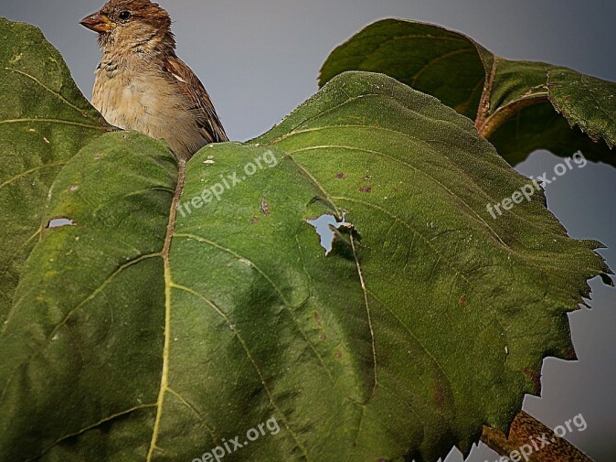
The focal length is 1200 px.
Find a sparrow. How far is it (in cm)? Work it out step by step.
Pixel: (150, 77)
Opposite edges: (104, 5), (196, 152)
Size in pixels = √((196 - 104)² + (152 - 5)²) = 173 px
Real size ≈ 8.2 cm
Distance from the camera = focal length × real size / size in pixels = 1200 × 8.2 / 173 = 56.9 cm
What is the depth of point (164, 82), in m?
0.563
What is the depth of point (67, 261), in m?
0.322
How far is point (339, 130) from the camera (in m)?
0.364
